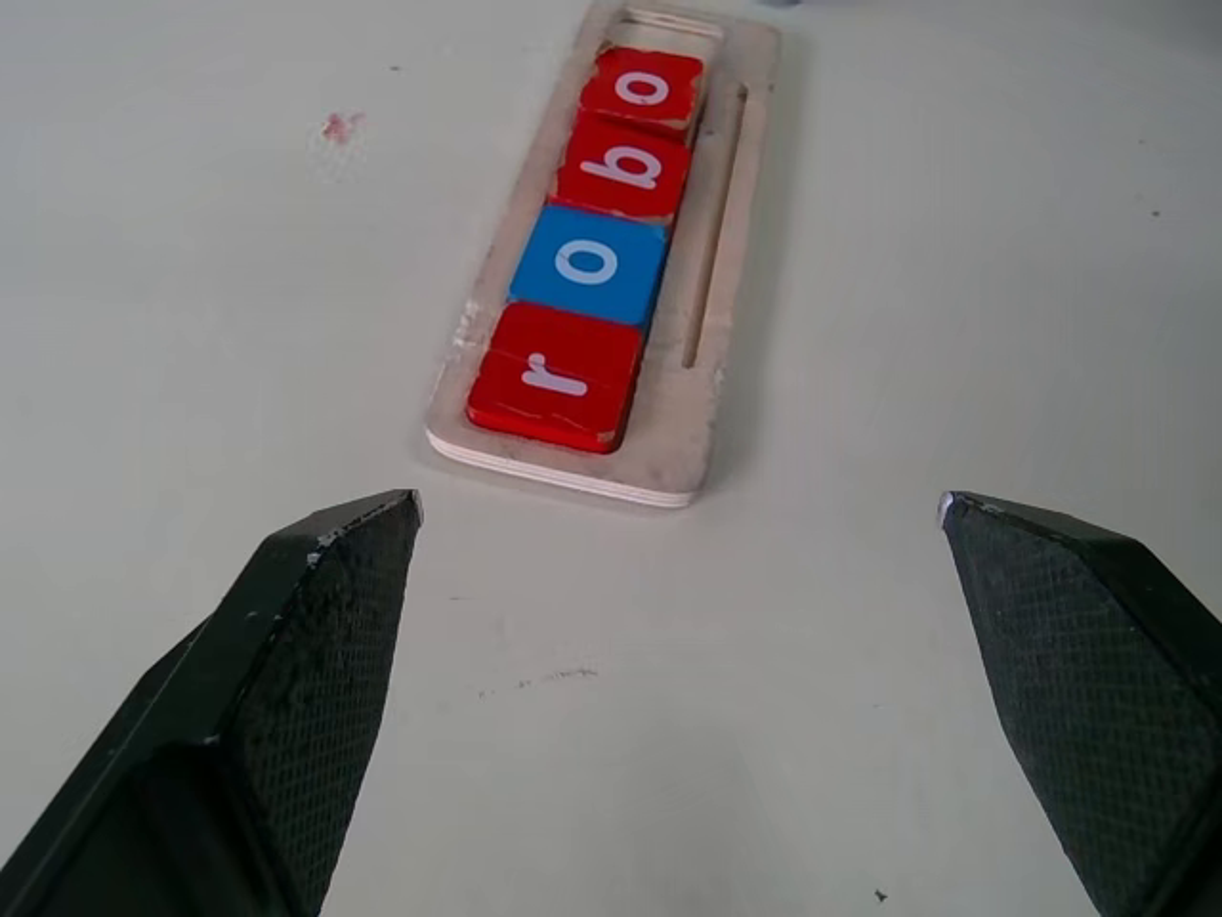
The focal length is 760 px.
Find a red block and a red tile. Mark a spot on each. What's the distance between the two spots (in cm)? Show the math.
Red block: pixel (646, 90), depth: about 19.9 cm
Red tile: pixel (621, 170), depth: about 18.5 cm
Gap across the image: about 2.8 cm
Depth gap = 19.9 - 18.5 = 1.4 cm
Straight-line distance = sqrt(gap across the image^2 + depth gap^2) = sqrt(2.8^2 + 1.4^2) = 3.1 cm
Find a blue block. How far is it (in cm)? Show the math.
Pixel: (592, 266)
Edge pixels: (526, 250), (658, 279)
Size in pixels = sqrt((658 - 526)^2 + (279 - 250)^2) = 135 px
Real size: about 3.0 cm
Distance = focal length * real size / size in pixels = 760 * 3.0 / 135 = 16.9 cm
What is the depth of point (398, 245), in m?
0.17
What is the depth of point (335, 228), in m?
0.17
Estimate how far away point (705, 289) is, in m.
0.17
